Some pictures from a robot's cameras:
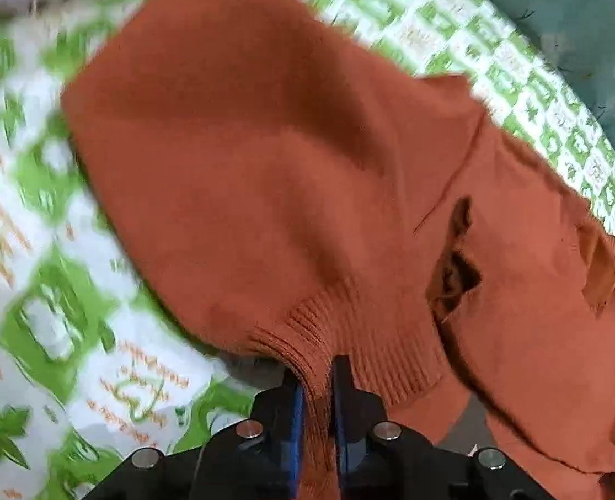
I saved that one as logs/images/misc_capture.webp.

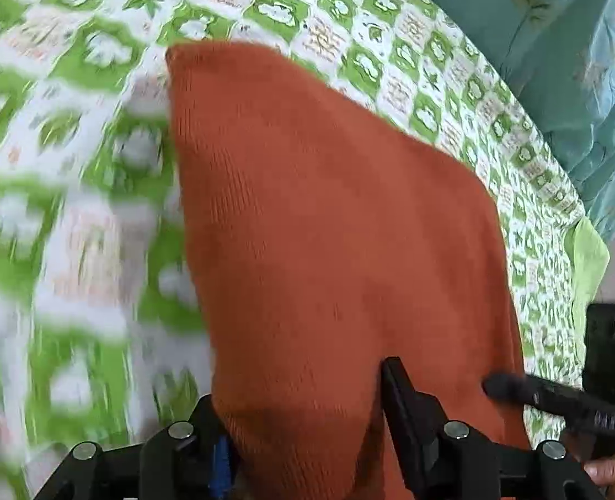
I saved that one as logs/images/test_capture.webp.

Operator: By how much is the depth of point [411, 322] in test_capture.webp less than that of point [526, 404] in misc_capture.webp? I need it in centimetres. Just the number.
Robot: 3.3
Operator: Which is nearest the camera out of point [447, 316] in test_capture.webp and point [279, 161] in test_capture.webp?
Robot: point [279, 161] in test_capture.webp
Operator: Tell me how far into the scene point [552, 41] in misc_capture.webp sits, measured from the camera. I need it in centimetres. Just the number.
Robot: 25.5
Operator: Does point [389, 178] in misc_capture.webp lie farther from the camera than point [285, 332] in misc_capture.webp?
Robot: yes
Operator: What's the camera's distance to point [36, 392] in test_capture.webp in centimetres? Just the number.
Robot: 7.8
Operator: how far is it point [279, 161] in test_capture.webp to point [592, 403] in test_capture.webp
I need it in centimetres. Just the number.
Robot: 22.8
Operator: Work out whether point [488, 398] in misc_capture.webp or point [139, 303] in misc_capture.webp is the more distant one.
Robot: point [488, 398] in misc_capture.webp
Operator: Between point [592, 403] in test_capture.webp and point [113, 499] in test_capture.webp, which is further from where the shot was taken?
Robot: point [592, 403] in test_capture.webp
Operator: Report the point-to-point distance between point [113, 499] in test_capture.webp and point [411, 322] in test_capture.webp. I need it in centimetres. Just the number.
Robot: 13.0
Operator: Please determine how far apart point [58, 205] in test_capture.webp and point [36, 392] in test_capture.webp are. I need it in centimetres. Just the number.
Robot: 6.6
